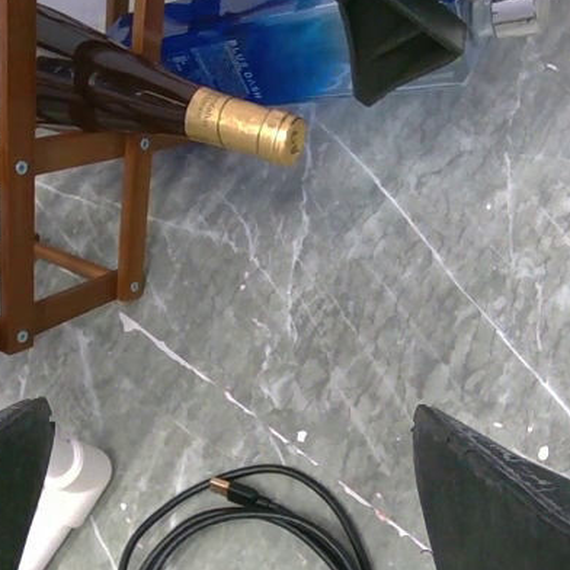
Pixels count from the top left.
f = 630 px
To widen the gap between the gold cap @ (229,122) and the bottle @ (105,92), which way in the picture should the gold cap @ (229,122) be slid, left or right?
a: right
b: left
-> a
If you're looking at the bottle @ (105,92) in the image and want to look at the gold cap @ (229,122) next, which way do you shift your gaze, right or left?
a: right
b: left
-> a
